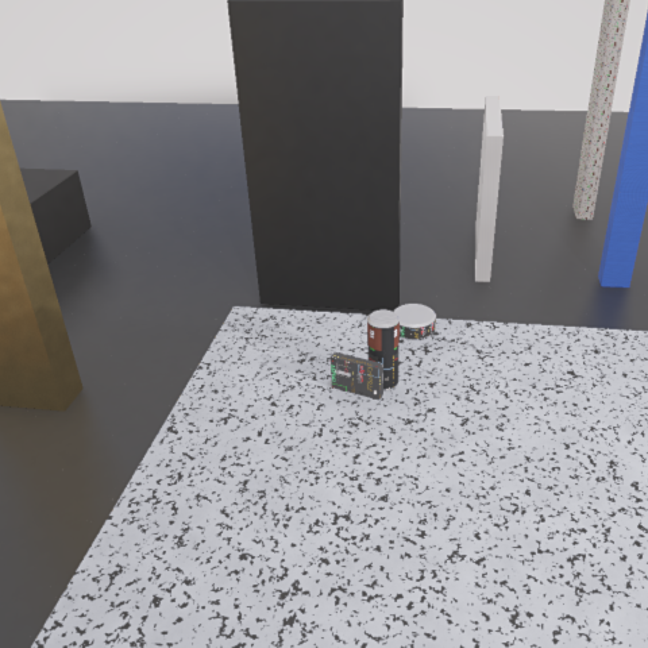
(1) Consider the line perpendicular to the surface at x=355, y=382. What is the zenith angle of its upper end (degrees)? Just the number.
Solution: 90
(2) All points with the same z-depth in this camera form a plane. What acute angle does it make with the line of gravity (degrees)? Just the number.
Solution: 32
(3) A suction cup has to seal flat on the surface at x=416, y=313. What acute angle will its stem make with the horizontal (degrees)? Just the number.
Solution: 90
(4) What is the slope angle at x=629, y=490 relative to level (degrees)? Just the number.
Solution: 0
